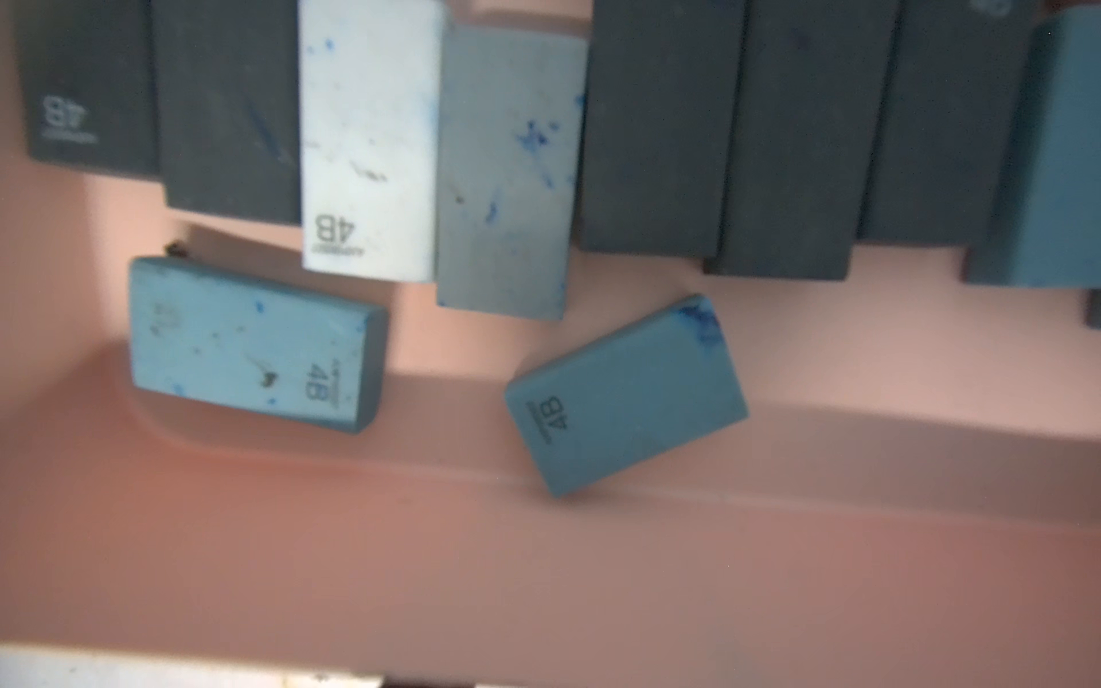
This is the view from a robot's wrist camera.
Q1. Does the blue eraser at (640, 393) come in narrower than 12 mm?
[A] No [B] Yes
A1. A

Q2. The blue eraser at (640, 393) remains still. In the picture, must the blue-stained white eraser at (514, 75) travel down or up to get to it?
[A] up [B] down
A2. B

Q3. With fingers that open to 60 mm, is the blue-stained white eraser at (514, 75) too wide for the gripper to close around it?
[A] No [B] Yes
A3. A

